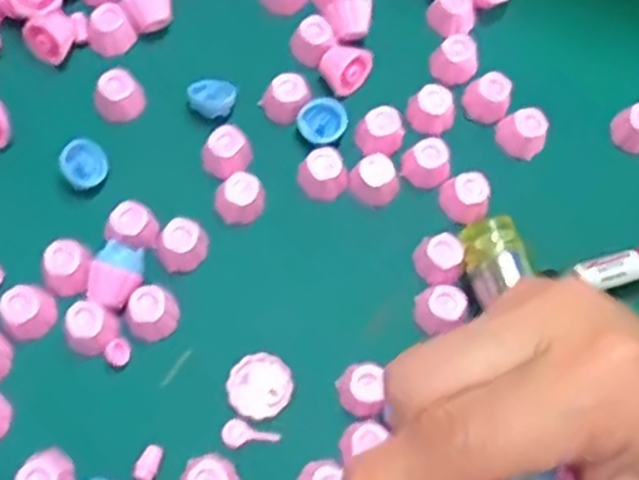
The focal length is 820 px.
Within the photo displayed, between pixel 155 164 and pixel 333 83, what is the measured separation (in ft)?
0.27

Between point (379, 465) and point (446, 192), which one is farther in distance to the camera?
point (446, 192)

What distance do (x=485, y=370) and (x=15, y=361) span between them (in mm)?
195

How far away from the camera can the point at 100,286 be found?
0.30 metres

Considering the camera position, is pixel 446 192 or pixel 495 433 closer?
pixel 495 433

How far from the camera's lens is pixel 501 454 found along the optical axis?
0.571 ft

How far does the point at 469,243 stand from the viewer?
1.058 ft

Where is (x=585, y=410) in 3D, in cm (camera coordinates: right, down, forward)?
(5.6, 3.6, 17.5)

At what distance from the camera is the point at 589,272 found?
321mm

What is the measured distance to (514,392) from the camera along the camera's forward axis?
0.582 feet

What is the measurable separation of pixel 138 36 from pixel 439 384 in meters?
0.24

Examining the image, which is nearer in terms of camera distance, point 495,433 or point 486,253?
point 495,433

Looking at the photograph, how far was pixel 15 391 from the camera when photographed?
0.30 m

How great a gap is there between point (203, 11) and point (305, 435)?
192 mm

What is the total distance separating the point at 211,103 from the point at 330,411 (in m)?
0.14

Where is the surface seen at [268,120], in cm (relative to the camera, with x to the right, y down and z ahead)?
(-2.2, -5.1, 35.1)

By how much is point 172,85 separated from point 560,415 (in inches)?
9.34

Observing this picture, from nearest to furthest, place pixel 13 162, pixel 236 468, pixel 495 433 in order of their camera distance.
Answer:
pixel 495 433 → pixel 236 468 → pixel 13 162

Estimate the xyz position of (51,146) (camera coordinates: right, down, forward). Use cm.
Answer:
(-11.2, -3.9, 34.0)

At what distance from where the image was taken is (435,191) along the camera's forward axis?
0.34m

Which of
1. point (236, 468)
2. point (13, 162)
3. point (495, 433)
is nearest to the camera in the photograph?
point (495, 433)

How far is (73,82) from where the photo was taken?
35.0 cm

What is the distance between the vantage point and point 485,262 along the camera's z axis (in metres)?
0.32
